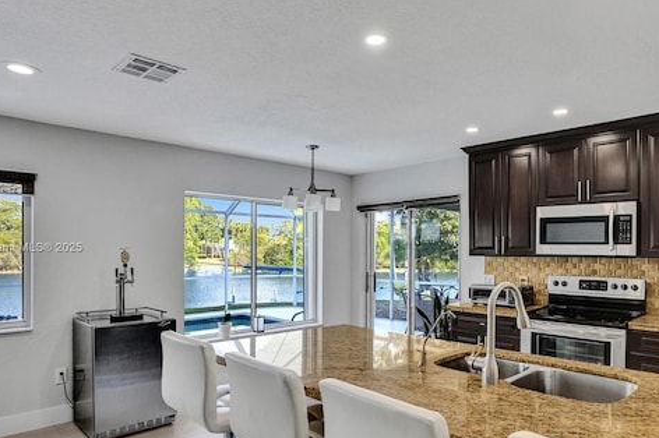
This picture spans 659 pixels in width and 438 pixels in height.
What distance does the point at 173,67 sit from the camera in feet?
8.89

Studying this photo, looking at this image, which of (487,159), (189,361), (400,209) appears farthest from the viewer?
(400,209)

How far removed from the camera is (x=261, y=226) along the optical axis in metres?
5.49

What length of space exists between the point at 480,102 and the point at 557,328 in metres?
1.82

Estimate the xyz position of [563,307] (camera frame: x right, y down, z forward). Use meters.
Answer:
(2.09, 0.79, 4.06)

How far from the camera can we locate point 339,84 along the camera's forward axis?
293cm

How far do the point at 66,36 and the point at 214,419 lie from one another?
75.6 inches

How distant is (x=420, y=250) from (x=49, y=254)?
3.69 meters

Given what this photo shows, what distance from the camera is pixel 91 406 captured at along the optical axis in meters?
3.55

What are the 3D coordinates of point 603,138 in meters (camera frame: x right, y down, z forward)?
(2.19, -0.64, 3.70)

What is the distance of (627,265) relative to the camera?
384cm

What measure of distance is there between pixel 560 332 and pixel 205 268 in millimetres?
3454

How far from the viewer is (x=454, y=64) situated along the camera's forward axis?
2.60 m

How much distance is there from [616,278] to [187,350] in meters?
3.55

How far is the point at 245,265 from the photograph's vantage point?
5330 mm

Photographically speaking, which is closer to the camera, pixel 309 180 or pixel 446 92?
pixel 446 92

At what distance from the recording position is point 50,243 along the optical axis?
155 inches

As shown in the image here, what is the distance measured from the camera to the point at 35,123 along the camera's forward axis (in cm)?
393

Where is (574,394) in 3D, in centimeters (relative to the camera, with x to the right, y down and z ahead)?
(105, 75, 193)

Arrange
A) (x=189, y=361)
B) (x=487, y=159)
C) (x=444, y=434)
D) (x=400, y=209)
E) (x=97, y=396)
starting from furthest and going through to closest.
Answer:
(x=400, y=209)
(x=487, y=159)
(x=97, y=396)
(x=189, y=361)
(x=444, y=434)

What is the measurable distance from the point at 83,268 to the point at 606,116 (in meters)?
4.38

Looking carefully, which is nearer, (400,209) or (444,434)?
(444,434)

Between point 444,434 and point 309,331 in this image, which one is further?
point 309,331
